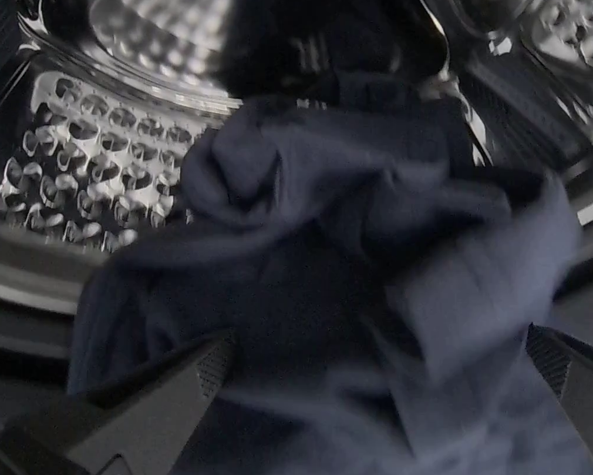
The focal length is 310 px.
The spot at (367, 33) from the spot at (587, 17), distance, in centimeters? roughly 19.8 cm
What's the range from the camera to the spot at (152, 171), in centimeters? roughly 23.8 cm
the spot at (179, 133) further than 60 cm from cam no
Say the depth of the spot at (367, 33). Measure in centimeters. roughly 23.6 cm
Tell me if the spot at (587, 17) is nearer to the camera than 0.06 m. no
